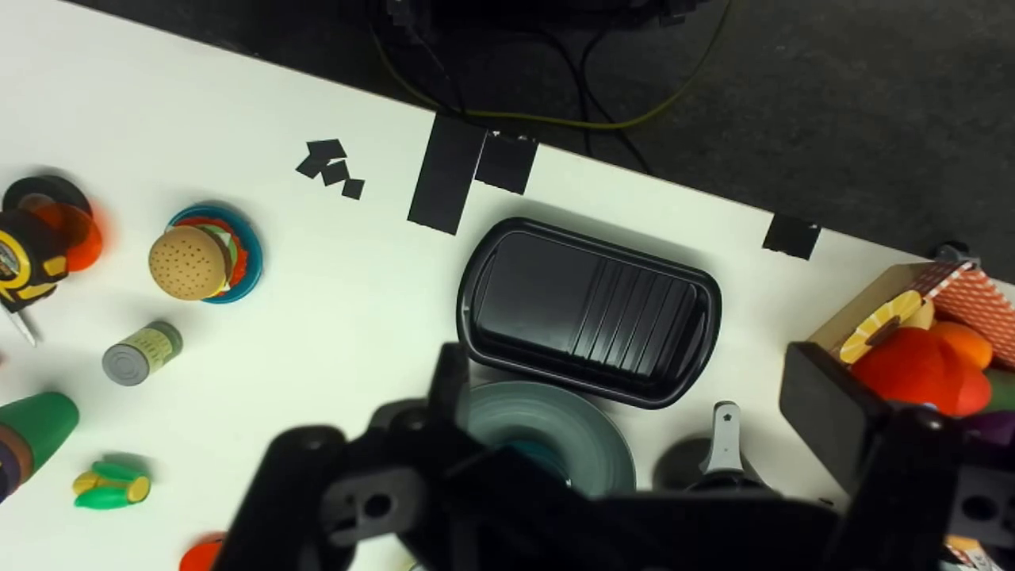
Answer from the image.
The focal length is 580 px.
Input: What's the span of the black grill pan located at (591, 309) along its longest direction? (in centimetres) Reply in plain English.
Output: The true length of the black grill pan located at (591, 309), not its pixel size, is 25.8 cm.
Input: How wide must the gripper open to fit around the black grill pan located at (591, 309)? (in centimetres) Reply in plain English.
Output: For the black grill pan located at (591, 309), the width is 15.1 cm.
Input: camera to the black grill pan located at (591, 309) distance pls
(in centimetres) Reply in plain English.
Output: Seen from the camera, the black grill pan located at (591, 309) lies at a depth of 59.3 cm.
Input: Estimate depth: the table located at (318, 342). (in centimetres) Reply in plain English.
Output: The range from the camera to the table located at (318, 342) is 61.0 cm.
